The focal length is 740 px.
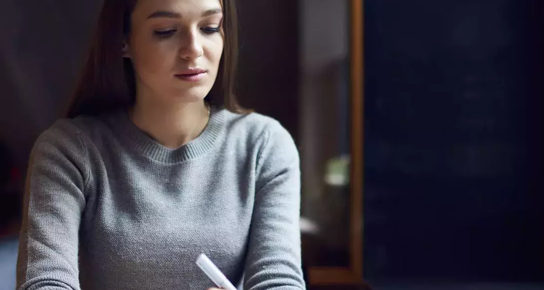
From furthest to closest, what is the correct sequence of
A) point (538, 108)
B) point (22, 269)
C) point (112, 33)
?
point (538, 108), point (112, 33), point (22, 269)

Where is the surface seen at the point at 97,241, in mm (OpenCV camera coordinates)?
(-334, 184, 1404)

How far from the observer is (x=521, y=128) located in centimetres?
214

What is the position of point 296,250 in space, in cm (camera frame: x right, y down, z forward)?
(5, 20, 137)

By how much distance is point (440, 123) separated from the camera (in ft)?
7.08

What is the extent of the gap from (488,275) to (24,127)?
1.75 m

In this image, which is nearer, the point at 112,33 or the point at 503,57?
the point at 112,33

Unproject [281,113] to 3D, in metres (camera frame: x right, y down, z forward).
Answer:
(0.03, -0.10, 2.46)

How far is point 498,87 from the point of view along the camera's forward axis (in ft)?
7.04

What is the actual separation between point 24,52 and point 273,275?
1.80m

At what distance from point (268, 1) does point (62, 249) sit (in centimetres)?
150

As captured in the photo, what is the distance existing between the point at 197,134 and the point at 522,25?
112 cm

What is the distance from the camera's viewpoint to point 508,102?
214cm

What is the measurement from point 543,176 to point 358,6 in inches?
28.9

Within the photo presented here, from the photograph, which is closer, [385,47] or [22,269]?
[22,269]

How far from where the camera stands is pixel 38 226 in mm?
1250

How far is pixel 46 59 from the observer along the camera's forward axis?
269cm

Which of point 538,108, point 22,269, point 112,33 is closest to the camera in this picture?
point 22,269

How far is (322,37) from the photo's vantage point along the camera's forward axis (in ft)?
7.76

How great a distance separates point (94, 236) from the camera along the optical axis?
1410 mm

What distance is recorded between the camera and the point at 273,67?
8.16 ft

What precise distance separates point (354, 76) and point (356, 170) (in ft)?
0.92
